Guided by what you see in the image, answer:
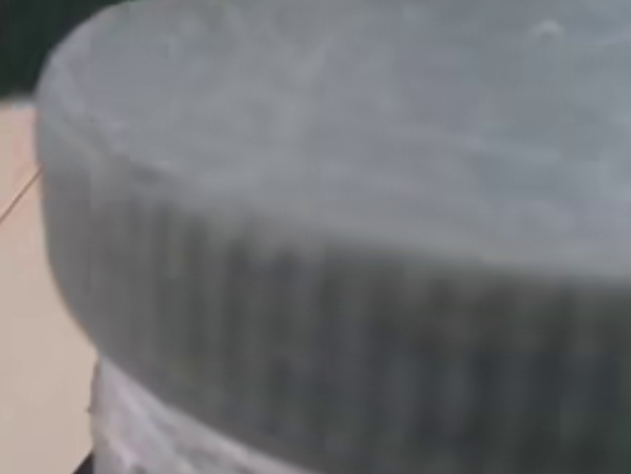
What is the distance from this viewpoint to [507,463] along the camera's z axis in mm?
49

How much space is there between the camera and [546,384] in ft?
0.155

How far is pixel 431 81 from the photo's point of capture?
64 millimetres

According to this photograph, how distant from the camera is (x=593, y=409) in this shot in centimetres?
4.7

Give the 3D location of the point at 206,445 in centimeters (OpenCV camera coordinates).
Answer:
(-0.7, 1.3, 5.7)

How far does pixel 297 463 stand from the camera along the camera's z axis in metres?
0.054

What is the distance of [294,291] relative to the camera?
0.050m

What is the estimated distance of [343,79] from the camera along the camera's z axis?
64 millimetres

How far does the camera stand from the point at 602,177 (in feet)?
0.175

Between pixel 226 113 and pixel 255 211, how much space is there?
1.1cm

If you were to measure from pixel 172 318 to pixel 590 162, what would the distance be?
0.025m

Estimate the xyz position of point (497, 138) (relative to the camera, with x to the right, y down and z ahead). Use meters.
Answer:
(0.011, -0.006, 0.058)

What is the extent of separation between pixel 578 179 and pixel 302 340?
1.8cm

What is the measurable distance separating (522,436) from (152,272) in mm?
22

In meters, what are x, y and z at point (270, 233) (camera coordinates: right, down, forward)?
(-0.002, 0.000, 0.050)

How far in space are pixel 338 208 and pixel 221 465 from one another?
1.8 cm

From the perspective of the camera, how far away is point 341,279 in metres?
0.048
